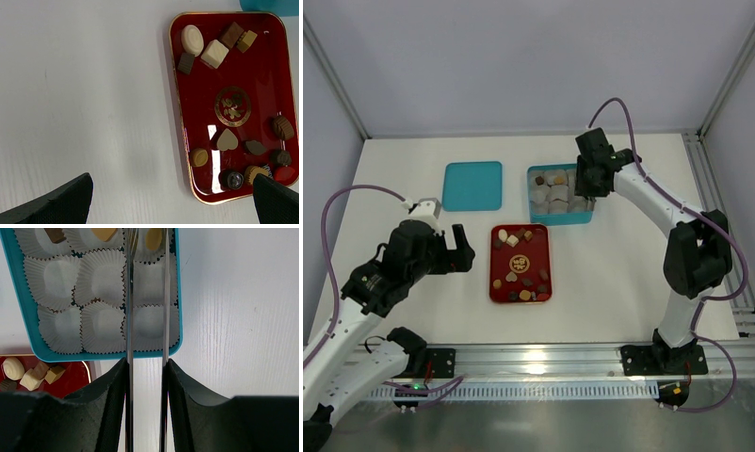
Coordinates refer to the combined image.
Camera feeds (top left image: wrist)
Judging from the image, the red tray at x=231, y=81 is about 240mm long.
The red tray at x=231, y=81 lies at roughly 356mm from the camera.
